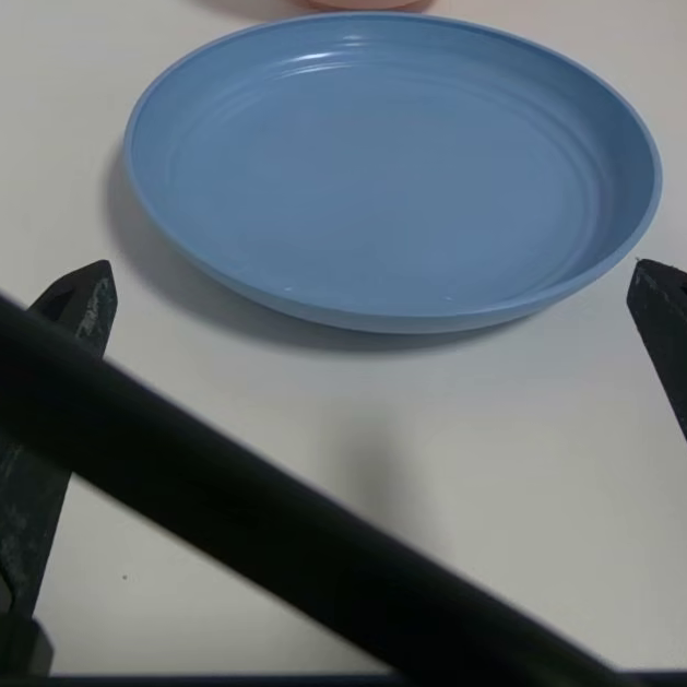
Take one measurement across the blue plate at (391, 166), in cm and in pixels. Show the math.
Actual size ≈ 19.5 cm
Edges: (130, 173), (660, 173)
Apparent size = 660 − 130 = 530 px
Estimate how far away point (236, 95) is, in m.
0.319
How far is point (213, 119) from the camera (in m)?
0.307
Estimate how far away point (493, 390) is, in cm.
22.0
